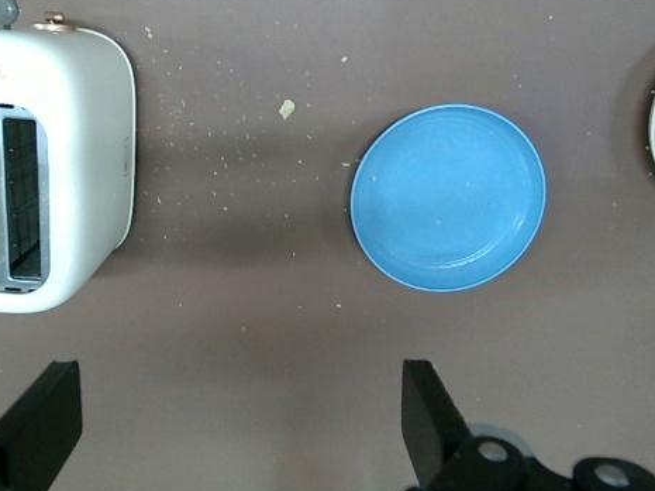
> If the white toaster seen at x=45, y=89 had to go to where the blue plate seen at x=450, y=184 is, what would the move be in the camera's left/right, up/down and forward/back directions?
[A] 0.346 m left, 0.074 m up and 0.172 m forward
[B] 0.346 m right, 0.074 m up and 0.172 m forward
[C] 0.346 m left, 0.074 m down and 0.172 m forward
[D] 0.346 m right, 0.074 m down and 0.172 m forward
D
> Can you tell me if the blue plate seen at x=450, y=184 is too wide for a gripper that opens to 0.089 m?
[A] Yes
[B] No
A
